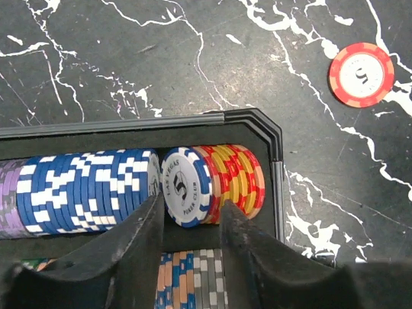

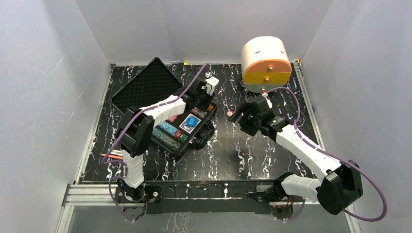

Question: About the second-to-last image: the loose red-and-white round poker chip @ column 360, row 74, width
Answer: It's about 4.0 cm across.

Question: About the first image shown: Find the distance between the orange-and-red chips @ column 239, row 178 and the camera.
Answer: The orange-and-red chips @ column 239, row 178 sits about 15.2 cm away.

